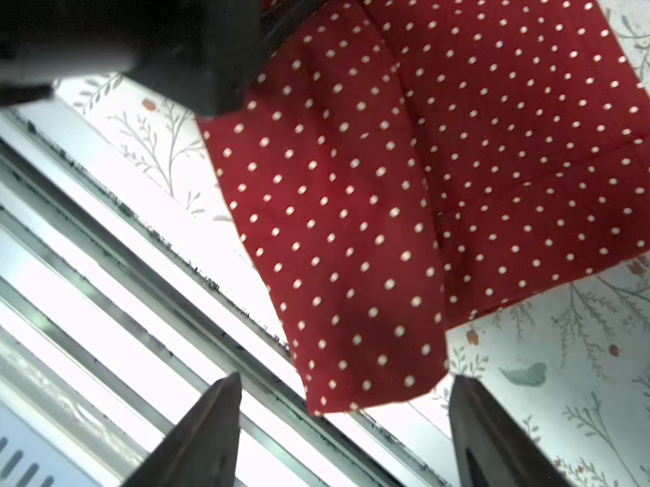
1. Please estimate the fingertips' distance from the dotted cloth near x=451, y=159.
146 millimetres
